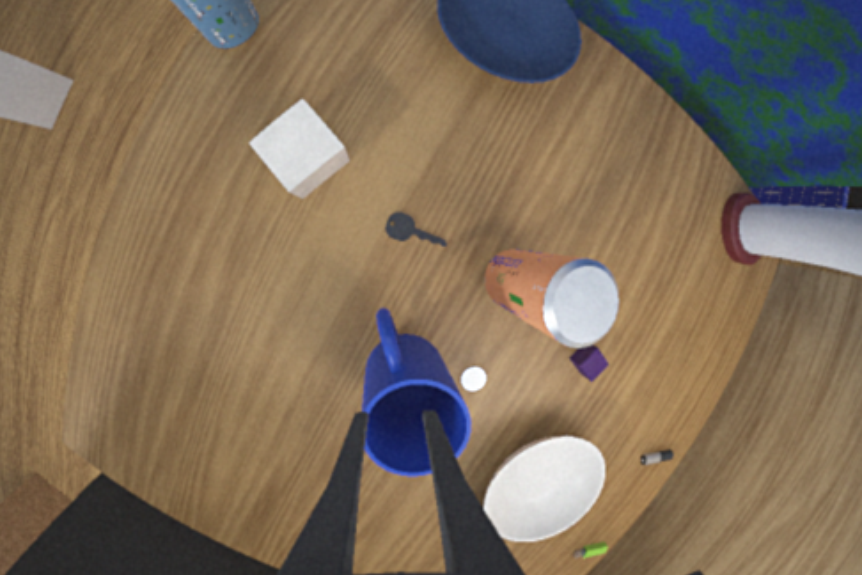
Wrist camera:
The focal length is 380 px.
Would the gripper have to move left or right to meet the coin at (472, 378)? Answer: right
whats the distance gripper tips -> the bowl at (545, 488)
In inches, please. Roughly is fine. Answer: roughly 13 in
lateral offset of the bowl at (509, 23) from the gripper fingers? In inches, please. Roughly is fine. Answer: right: 4 in
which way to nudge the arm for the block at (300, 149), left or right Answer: left
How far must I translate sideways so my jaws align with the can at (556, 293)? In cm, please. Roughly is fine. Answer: right: 9 cm
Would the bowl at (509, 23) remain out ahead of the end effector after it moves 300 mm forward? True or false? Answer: false
